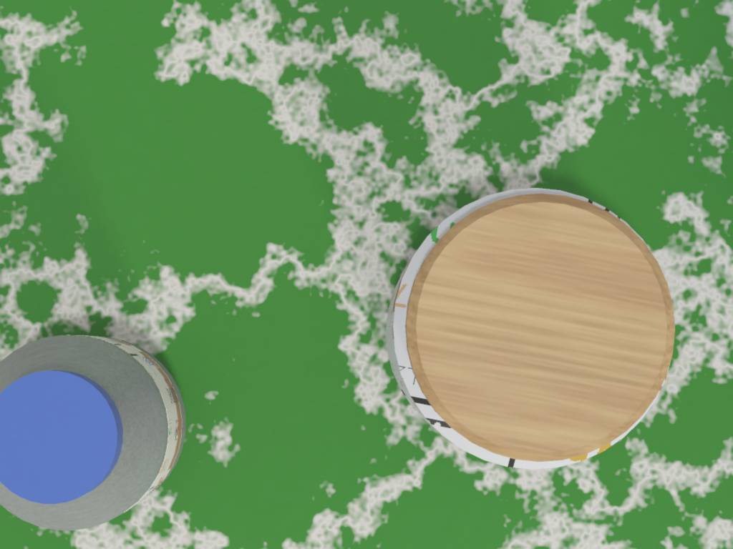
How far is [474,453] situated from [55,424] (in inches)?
3.71

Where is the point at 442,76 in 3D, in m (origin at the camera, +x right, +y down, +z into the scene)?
(0.021, -0.053, 0.618)

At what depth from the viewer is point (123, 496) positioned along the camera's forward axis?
0.539m

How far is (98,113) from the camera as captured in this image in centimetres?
61.7

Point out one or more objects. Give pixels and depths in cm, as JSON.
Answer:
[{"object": "bottle", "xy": [84, 429], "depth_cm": 51.4}]

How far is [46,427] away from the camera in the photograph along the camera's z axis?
51.4 centimetres

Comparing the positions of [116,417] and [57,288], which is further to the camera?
[57,288]

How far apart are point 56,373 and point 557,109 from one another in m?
0.173

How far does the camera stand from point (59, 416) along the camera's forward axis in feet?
1.688

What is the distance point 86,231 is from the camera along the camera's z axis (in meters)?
0.616

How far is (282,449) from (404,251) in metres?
0.063

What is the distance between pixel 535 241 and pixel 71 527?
13.7 cm

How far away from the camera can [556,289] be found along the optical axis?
48.8 centimetres

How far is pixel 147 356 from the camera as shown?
595 millimetres

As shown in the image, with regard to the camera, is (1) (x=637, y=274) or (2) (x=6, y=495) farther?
(2) (x=6, y=495)

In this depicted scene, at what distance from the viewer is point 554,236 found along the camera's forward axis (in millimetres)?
488

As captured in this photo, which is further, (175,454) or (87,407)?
(175,454)

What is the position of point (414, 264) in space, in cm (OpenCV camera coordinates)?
(1.1, -0.2, 50.6)
